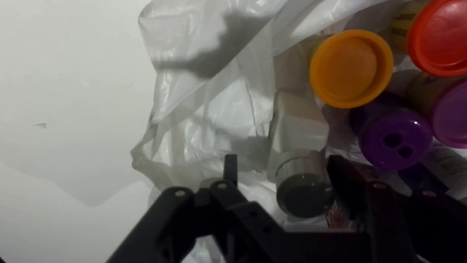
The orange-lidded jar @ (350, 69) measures 5.0 centimeters across.
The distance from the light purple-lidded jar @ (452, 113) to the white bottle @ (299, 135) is 10.9 centimeters.
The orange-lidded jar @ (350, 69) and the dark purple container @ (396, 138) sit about 6.1 centimeters from each other.
